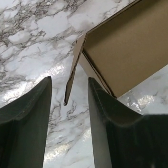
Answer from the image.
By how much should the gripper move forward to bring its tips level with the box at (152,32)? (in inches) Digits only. 1.5
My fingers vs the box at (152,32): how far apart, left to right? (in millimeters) right by 72
